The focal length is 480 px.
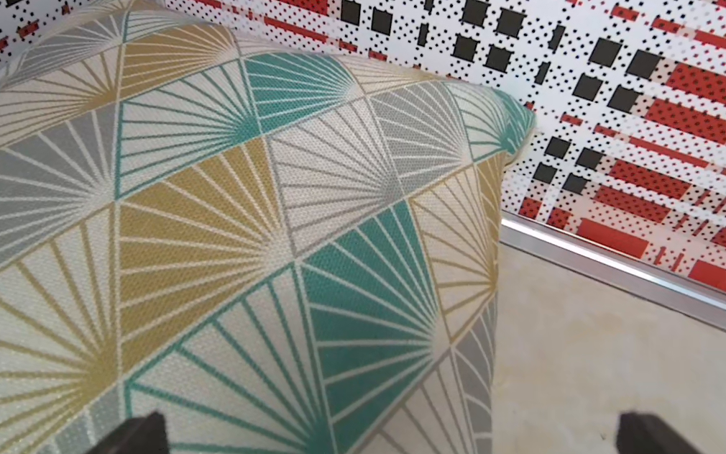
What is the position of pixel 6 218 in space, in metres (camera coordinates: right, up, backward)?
(-0.150, 0.005, -0.215)

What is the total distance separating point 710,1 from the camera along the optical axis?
1.036 ft

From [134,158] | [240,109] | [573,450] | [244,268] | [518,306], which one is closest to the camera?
[244,268]

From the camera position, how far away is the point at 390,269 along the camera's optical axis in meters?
0.23

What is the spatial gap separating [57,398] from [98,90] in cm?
16.2

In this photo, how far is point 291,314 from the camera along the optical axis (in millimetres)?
204

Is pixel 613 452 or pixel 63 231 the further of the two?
pixel 613 452

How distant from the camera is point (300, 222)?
230mm

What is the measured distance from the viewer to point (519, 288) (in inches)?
16.99

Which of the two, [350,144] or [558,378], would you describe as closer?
[350,144]

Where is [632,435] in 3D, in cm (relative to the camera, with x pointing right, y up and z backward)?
(5.0, -3.6, -9.2)

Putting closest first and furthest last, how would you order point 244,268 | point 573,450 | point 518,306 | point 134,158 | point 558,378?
point 244,268
point 134,158
point 573,450
point 558,378
point 518,306

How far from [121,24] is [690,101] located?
0.44 m

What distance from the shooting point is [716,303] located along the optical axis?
45.4 centimetres

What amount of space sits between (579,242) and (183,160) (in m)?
0.40

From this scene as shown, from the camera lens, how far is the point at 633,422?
3.70 inches

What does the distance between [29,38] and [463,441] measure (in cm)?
46.0

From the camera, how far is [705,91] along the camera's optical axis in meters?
0.36

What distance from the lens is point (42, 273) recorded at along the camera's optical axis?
0.659 feet

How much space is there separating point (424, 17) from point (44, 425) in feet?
1.20

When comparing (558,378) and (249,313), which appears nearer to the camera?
(249,313)

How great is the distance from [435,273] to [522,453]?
17.6 cm

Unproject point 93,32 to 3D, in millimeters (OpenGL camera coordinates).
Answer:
(-188, 129, -336)
